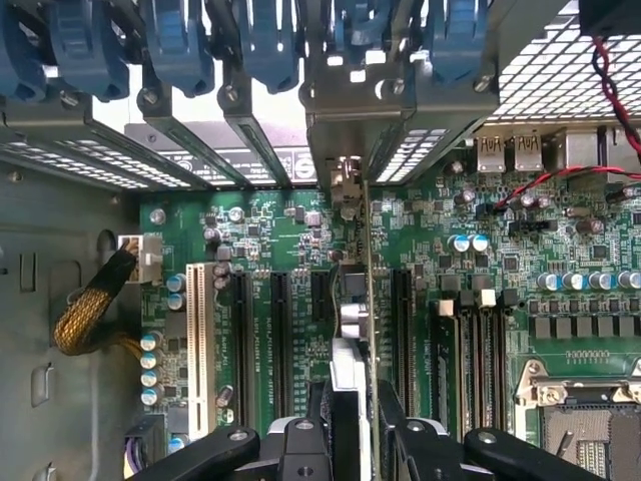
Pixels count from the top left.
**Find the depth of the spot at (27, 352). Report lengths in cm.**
About 14.1 cm.

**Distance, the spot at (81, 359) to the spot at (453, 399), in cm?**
About 17.7 cm.

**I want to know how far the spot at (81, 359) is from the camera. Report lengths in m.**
About 0.170 m.

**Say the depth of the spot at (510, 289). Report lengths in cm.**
About 18.5 cm.

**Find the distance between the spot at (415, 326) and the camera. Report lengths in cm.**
About 20.5 cm.

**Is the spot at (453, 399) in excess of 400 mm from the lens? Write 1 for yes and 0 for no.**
0

